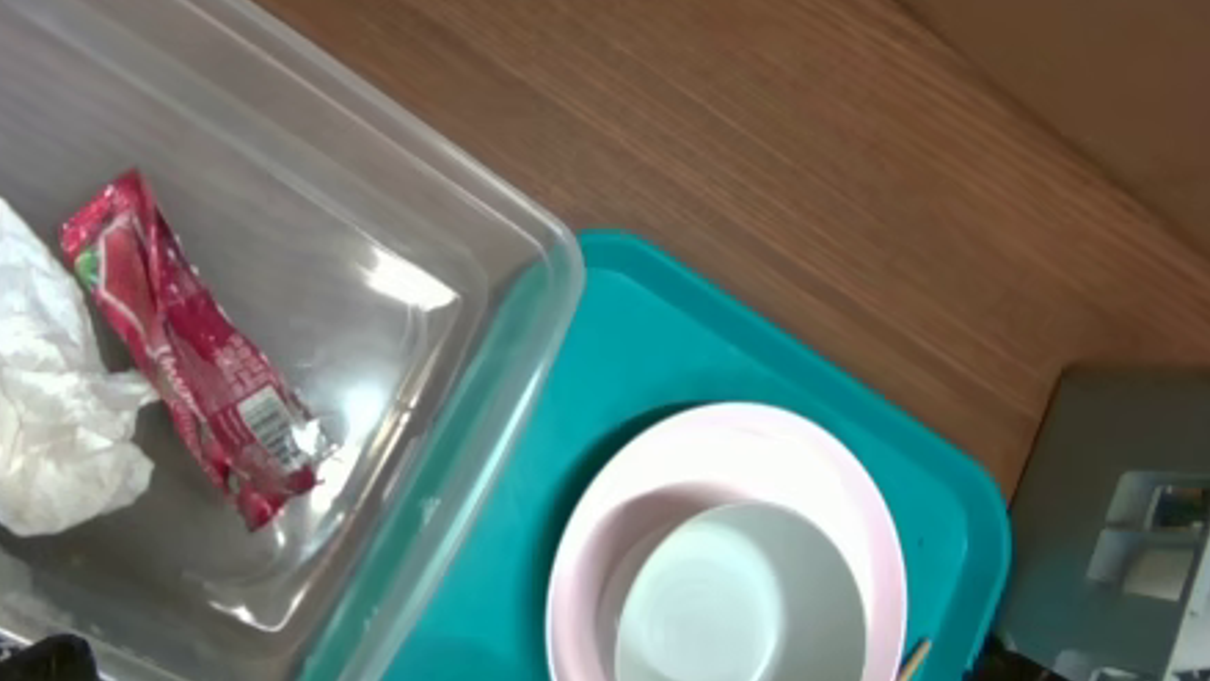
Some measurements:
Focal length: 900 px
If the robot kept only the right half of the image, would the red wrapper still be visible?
no
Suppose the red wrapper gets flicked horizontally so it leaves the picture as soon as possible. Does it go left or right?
left
